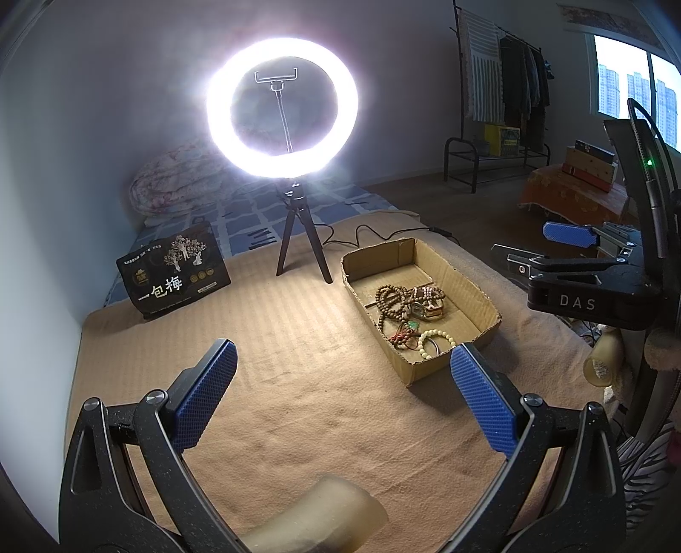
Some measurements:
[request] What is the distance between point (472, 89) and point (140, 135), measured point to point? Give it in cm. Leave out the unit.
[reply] 218.6
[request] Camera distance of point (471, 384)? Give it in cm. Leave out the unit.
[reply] 8.9
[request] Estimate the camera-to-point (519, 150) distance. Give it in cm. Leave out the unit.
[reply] 183.8
